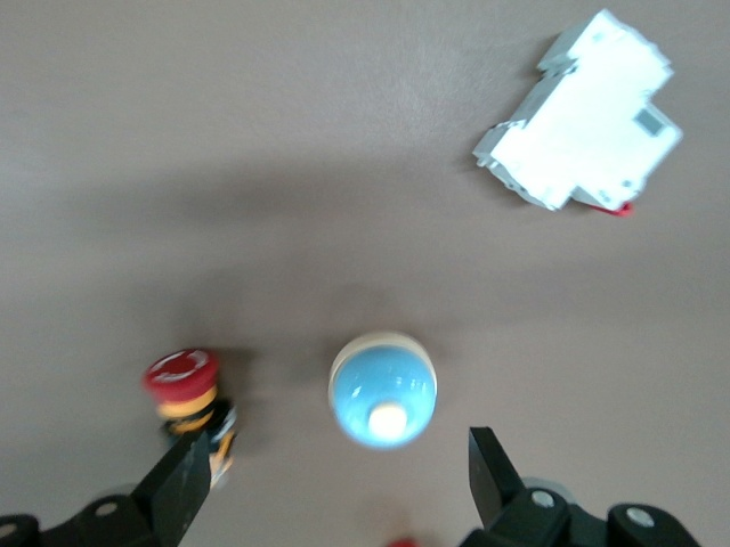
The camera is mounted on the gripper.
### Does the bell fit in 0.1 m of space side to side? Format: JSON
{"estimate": true}

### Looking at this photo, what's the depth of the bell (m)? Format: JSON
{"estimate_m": 0.23}

